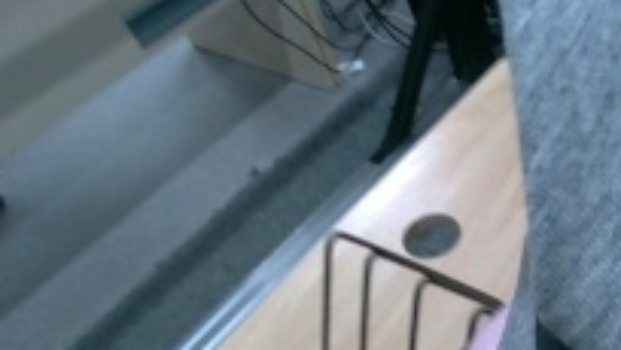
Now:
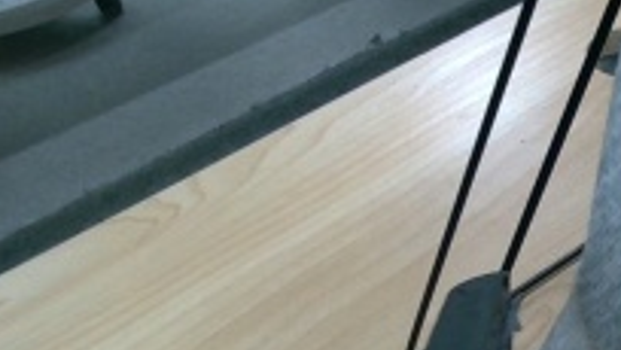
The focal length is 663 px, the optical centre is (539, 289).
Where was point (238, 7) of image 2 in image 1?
[117, 173]
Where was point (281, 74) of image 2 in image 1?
[174, 228]
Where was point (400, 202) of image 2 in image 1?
out of view
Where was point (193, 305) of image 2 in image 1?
out of view
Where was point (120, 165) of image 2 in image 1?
out of view
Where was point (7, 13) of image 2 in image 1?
out of view
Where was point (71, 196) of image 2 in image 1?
out of view
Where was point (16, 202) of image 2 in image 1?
out of view
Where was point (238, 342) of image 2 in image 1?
out of view
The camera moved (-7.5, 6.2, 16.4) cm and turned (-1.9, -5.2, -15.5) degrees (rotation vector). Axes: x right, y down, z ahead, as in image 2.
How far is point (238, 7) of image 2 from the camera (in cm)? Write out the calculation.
In image 1: (117, 173)
Lens distortion: small
With the camera's turn undone = (117, 173) rotated by (1.9, 5.2, 15.5) degrees = (240, 60)
Disparity in y = 60 - 7 = 53 px
Pixels from centre = 60 - 289 = -229 px
Depth = (focal length * move down - pixels from centre * move ahead) / disparity = (663 * 6.2 - (-229) * 16.4) / 53 = (4110.6 - (-3755.6)) / 53 = 7866.2 / 53 = 148.4 cm
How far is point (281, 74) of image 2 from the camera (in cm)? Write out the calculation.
In image 1: (174, 228)
Lens distortion: small
With the camera's turn undone = (174, 228) rotated by (1.9, 5.2, 15.5) degrees = (277, 125)
Disparity in y = 125 - 74 = 51 px
Pixels from centre = 125 - 289 = -164 px
Depth = (focal length * move down - pixels from centre * move ahead) / disparity = (663 * 6.2 - (-164) * 16.4) / 51 = (4110.6 - (-2689.6)) / 51 = 6800.2 / 51 = 133.3 cm
